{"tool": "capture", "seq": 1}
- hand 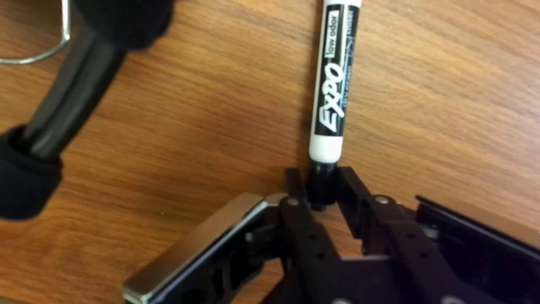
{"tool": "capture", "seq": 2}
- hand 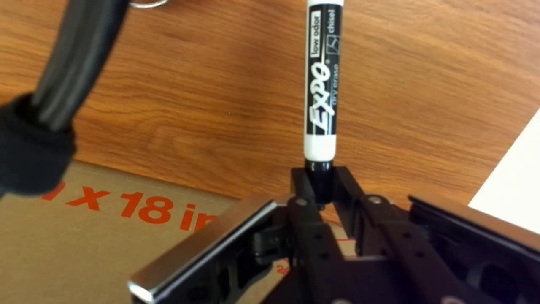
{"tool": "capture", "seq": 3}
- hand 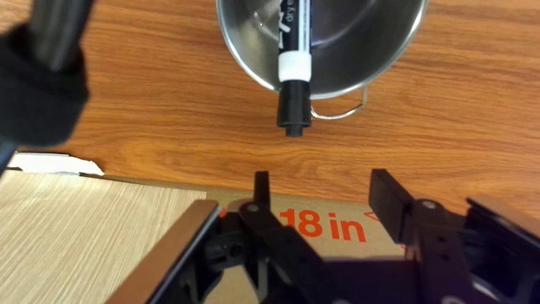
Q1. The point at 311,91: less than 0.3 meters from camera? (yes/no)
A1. Yes.

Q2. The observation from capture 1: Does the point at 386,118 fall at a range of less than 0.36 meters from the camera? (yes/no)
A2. Yes.

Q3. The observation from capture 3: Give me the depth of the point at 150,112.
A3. 0.269 meters.

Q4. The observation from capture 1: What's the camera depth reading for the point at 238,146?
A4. 0.176 meters.

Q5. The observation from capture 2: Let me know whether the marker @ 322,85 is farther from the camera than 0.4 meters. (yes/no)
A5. No.

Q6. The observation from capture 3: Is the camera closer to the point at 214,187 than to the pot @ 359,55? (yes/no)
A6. No.

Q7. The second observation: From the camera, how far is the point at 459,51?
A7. 0.221 meters.

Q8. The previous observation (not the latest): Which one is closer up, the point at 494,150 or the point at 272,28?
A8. The point at 272,28.

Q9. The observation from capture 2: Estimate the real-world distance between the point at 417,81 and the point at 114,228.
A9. 0.241 meters.

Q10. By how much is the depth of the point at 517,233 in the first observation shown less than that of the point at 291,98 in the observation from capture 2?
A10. 0.128 meters.

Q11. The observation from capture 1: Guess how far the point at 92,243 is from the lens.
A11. 0.179 meters.

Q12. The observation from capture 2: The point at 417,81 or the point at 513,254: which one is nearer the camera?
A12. The point at 513,254.

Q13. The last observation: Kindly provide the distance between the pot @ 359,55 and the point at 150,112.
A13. 0.181 meters.

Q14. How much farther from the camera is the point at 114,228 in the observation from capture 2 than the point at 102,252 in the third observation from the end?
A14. 0.032 meters.

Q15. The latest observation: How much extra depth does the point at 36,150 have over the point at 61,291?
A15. 0.067 meters.

